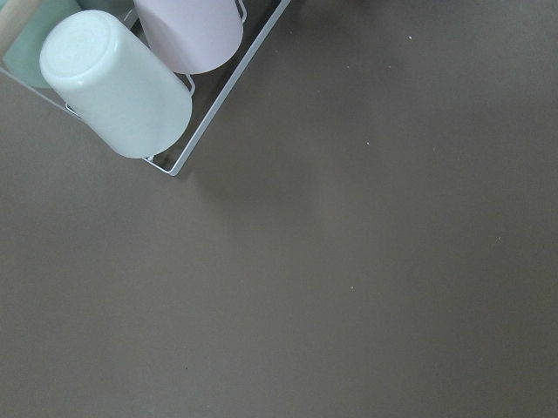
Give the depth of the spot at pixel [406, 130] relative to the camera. 37 centimeters or so.
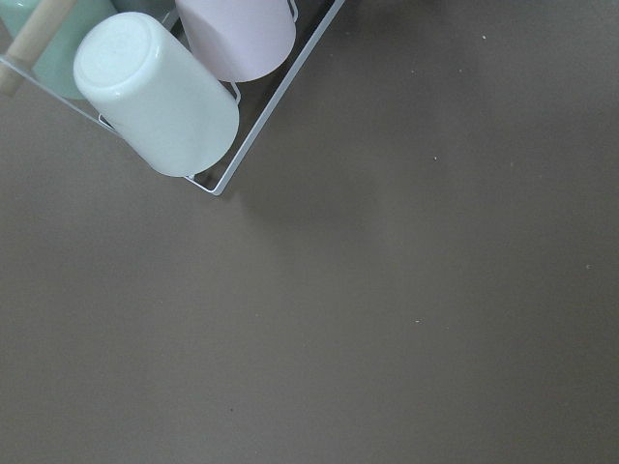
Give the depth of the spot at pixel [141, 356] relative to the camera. 39 centimeters or so.
